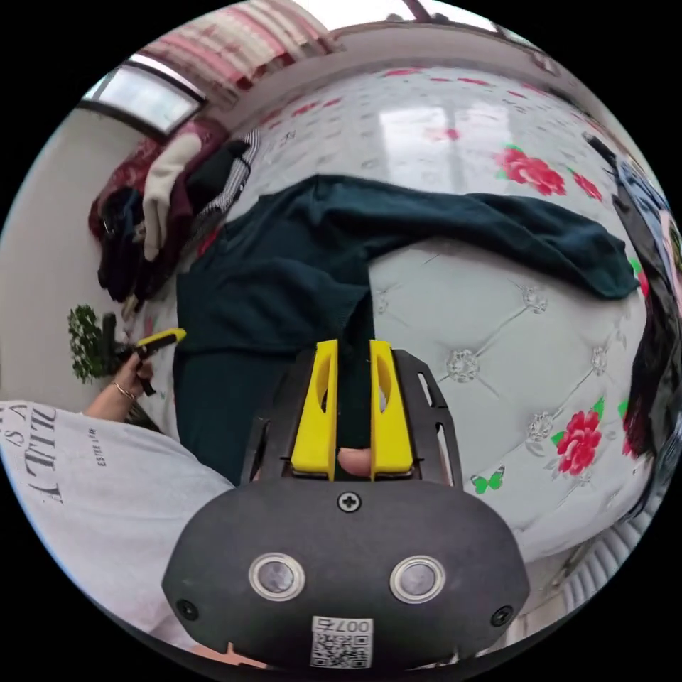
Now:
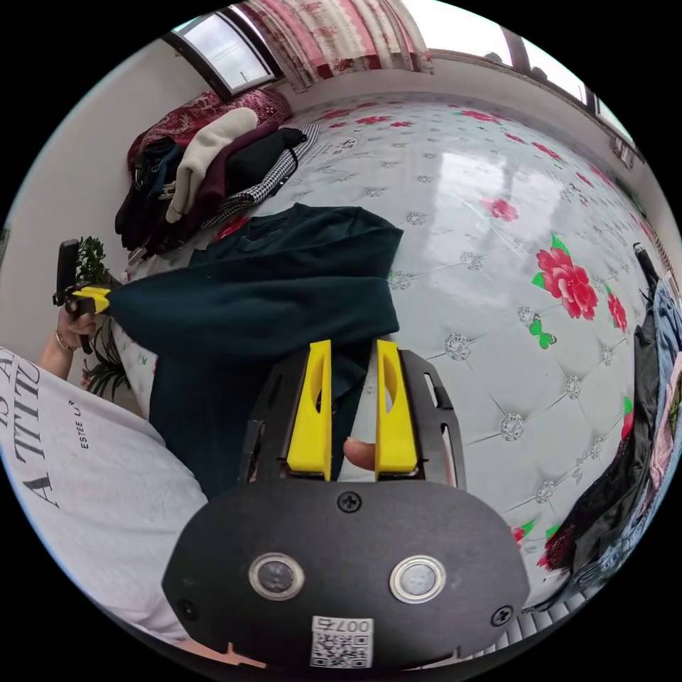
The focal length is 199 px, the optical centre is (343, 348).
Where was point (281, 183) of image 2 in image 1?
[241, 187]
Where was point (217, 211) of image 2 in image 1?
[190, 233]
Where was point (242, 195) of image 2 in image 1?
[209, 209]
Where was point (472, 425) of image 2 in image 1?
[495, 310]
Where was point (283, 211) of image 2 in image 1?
[251, 207]
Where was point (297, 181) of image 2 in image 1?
[255, 179]
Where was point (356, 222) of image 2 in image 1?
[318, 186]
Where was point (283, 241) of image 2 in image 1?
[259, 227]
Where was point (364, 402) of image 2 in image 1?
[379, 325]
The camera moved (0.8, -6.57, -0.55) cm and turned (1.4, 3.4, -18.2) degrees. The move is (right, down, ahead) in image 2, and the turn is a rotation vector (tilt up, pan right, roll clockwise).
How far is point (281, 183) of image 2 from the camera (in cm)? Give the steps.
Match in image 1: (241, 187)
Lens distortion: too large to triangulate
Depth ≈ 40.5 cm
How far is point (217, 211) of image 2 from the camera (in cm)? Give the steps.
Match in image 1: (190, 233)
Lens distortion: too large to triangulate
Depth ≈ 40.9 cm
